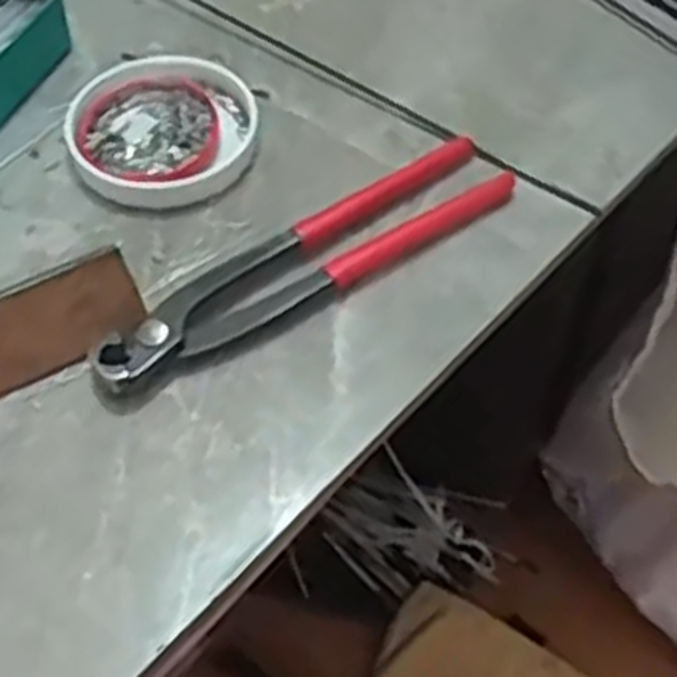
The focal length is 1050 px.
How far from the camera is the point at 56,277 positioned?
412 mm

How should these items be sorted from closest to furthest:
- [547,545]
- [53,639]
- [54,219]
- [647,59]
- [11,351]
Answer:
1. [53,639]
2. [11,351]
3. [54,219]
4. [647,59]
5. [547,545]

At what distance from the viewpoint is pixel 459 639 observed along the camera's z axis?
1.149m

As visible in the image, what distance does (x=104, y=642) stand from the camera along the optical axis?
35.7 cm

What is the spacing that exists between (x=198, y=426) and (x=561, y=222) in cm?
18.6

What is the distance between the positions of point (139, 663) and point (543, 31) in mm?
377

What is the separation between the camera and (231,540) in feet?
1.247

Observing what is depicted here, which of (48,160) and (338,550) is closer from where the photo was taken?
(48,160)

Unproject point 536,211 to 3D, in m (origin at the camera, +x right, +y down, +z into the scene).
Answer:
(0.088, -0.058, 0.476)

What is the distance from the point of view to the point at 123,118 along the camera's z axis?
1.626 feet

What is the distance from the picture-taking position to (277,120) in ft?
1.646

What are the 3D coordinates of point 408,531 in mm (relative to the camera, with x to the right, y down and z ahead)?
(71, 199, 1158)

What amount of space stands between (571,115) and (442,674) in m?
0.745

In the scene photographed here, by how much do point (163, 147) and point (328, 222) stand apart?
9.1 centimetres

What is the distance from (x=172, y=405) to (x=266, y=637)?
770 mm

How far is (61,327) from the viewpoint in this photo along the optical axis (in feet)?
1.348

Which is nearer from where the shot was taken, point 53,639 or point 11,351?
point 53,639

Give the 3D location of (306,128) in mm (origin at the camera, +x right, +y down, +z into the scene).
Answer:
(-15, -102, 502)

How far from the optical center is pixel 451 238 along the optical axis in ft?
1.522

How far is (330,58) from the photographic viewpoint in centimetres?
55.1

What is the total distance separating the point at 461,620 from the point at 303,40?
76.7 centimetres

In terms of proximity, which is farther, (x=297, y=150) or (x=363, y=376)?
(x=297, y=150)

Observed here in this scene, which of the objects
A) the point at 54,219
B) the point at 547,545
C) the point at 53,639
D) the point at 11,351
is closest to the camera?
the point at 53,639
